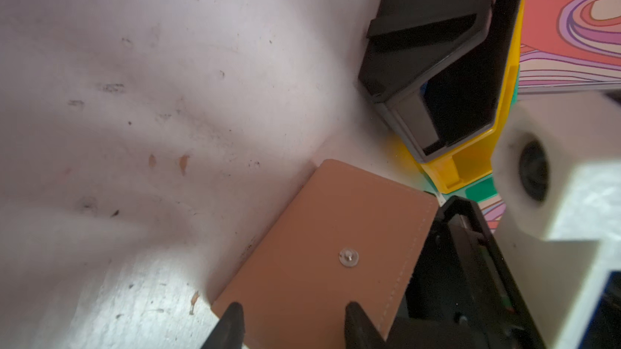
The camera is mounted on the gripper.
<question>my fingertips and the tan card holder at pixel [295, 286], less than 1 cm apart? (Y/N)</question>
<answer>N</answer>
